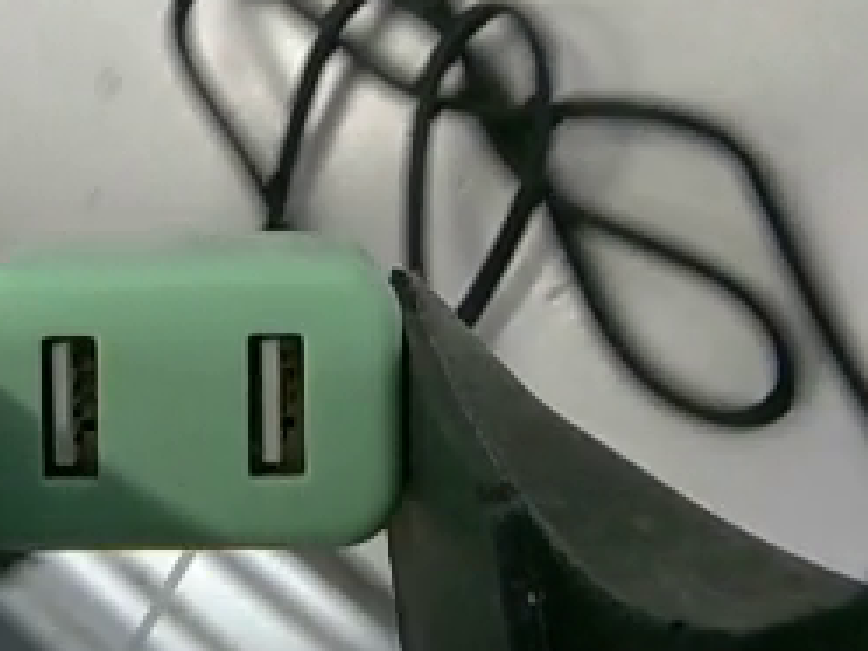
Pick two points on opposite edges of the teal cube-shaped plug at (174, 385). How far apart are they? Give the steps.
Physical span: about 2.6 cm
Edges: (173, 251), (177, 545)
Span in pixels = sqrt((177 - 173)^2 + (545 - 251)^2) = 294 px
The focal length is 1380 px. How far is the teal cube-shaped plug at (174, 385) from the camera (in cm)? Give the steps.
Depth = focal length * physical span / span in pixels = 1380 * 2.6 / 294 = 12.2 cm
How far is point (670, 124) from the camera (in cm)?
36.1
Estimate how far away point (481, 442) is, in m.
0.10
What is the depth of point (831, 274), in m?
0.36
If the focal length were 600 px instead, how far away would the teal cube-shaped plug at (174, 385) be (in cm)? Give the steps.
Depth = focal length * physical span / span in pixels = 600 * 2.6 / 294 = 5.3 cm
